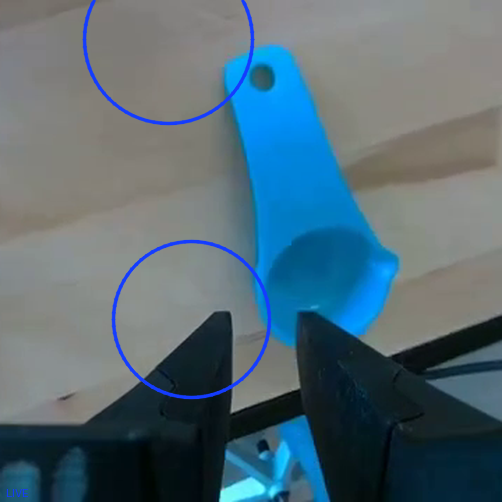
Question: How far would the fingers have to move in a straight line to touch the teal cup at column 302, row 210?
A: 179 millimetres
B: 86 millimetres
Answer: B

